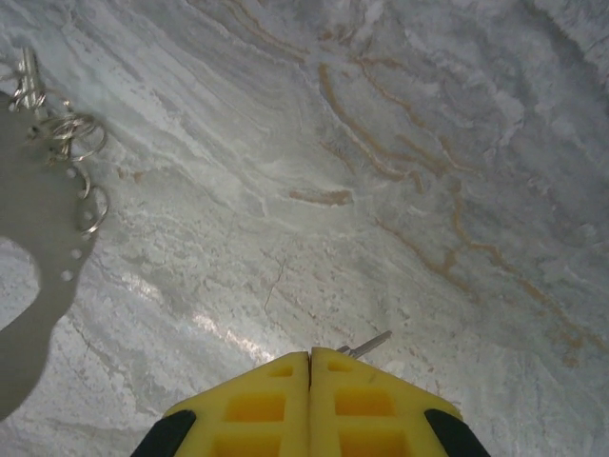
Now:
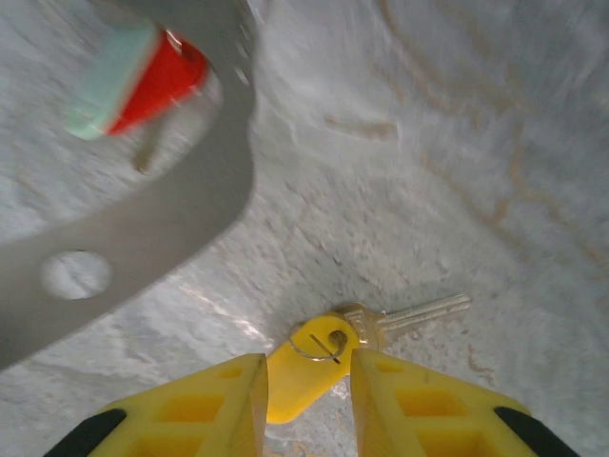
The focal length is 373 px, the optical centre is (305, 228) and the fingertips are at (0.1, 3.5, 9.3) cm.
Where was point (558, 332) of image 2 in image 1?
[514, 364]
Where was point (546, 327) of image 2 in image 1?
[503, 361]
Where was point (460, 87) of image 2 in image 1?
[402, 154]
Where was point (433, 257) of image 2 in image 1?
[395, 305]
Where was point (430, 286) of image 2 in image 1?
[395, 330]
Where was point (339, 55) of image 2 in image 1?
[296, 136]
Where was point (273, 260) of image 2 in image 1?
[257, 318]
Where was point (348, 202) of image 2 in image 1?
[316, 262]
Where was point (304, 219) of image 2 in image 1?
[279, 280]
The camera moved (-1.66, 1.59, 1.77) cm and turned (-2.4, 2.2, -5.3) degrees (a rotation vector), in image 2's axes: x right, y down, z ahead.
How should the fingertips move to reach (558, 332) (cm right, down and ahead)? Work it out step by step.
Match in image 1: (514, 364)
Lens distortion: small
Without the rotation = (514, 364) rotated by (2.4, -2.2, 5.3) degrees = (480, 361)
Disparity in x = 480 - 558 = -78 px
Pixels from centre = 480 - 305 = 175 px
Depth = (focal length * move right - pixels from centre * move ahead) / disparity = (373 * (-1.66) - 175 * 1.77) / (-78) = (-619.18 - 309.75) / (-78) = -928.93 / (-78) = 11.9 cm
Right of the camera ~ 8.2 cm
Down from the camera ~ 3.4 cm
Offset = (right, down, depth) - fingertips = (8.2, 3.4, 11.9) - (0.1, 3.5, 9.3) = (8.1, -0.1, 2.6) cm
Would the fingertips close on that exact spot? no
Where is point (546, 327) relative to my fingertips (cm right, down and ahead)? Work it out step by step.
Match in image 1: (503, 361)
Lens distortion: small
Without the rotation = (503, 361) rotated by (2.4, -2.2, 5.3) degrees = (470, 358)
Disparity in x = 470 - 546 = -76 px
Pixels from centre = 470 - 305 = 165 px
Depth = (focal length * move right - pixels from centre * move ahead) / disparity = (373 * (-1.66) - 165 * 1.77) / (-76) = (-619.18 - 292.05) / (-76) = -911.23 / (-76) = 12.0 cm
Right of the camera = (x - centre x) * depth / focal length = (546 - 305) * 12.0 / 373 = 7.8 cm
Down from the camera = (y - centre y) * depth / focal length = (327 - 228) * 12.0 / 373 = 3.2 cm
Offset = (right, down, depth) - fingertips = (7.8, 3.2, 12.0) - (0.1, 3.5, 9.3) = (7.7, -0.3, 2.7) cm
Would the fingertips close on that exact spot? no
